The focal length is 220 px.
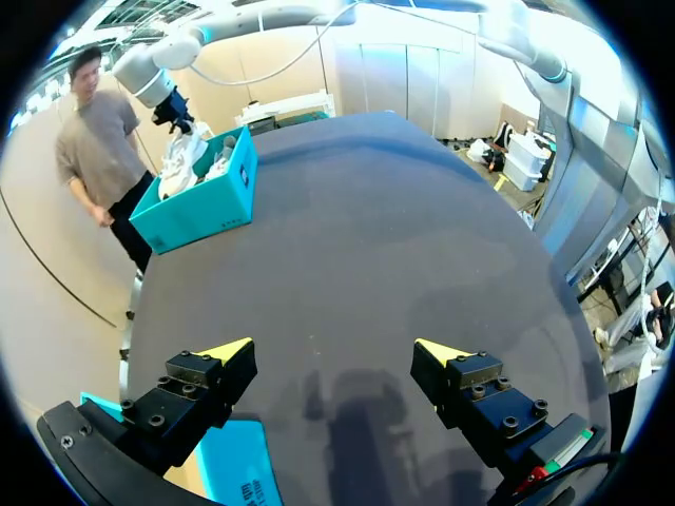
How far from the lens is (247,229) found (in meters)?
0.476

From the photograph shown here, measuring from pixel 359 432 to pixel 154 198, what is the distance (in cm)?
72.5

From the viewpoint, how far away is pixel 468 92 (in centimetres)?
162.3

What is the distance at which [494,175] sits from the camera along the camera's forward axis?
71.54 inches

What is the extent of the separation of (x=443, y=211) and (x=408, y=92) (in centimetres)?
208.9

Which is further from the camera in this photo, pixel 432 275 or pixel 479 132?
pixel 479 132

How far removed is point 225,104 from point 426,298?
2.630 m

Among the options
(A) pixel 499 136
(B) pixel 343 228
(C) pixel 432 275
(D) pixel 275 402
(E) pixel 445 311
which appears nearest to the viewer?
(D) pixel 275 402

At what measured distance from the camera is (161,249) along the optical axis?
0.459 meters

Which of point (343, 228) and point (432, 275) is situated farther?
point (343, 228)

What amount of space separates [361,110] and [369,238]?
2.142 metres

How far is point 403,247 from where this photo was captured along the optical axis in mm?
396

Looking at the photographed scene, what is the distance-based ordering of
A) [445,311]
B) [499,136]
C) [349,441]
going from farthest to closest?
[499,136]
[445,311]
[349,441]

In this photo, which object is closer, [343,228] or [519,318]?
[519,318]

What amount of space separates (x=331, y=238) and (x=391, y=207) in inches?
6.09

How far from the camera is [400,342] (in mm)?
293

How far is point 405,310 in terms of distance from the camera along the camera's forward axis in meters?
0.322

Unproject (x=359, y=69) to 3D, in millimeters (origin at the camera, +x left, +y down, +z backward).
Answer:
(-230, -1829, -1566)

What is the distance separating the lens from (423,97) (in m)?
1.727

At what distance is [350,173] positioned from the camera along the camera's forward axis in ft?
1.860

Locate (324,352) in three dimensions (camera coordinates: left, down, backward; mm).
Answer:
(16, 134, -297)

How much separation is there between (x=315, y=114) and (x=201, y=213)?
6.043 feet

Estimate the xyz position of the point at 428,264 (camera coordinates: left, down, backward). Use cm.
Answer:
(-16.3, 1.0, -36.7)
